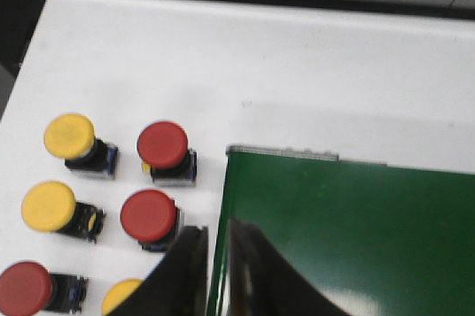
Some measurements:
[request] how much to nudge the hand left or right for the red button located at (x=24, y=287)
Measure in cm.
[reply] 12.5 left
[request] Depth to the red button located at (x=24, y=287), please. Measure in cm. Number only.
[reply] 29.1
